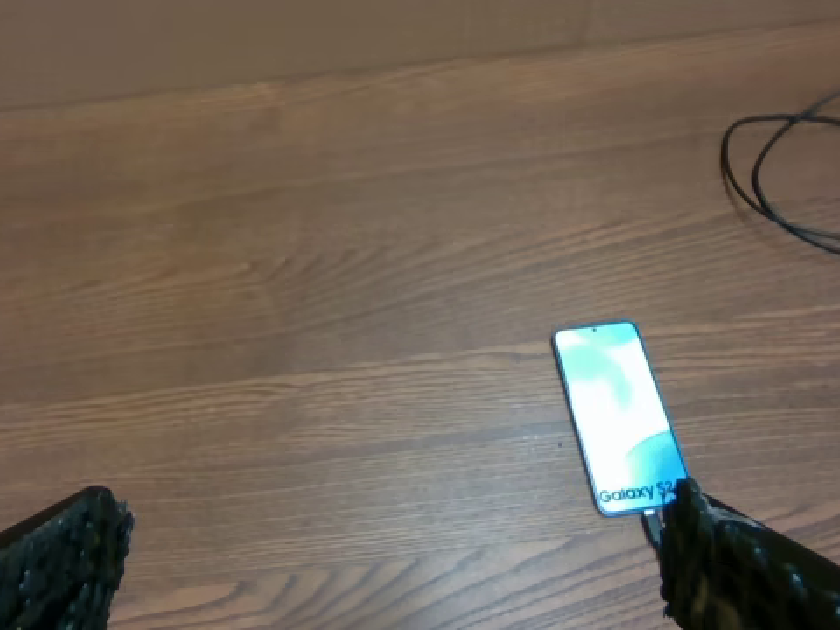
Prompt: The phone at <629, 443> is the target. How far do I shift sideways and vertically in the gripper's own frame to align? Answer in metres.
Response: Go 0.186 metres to the right and 0.221 metres down.

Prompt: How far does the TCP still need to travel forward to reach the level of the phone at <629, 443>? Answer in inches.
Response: Approximately 11.6 inches.

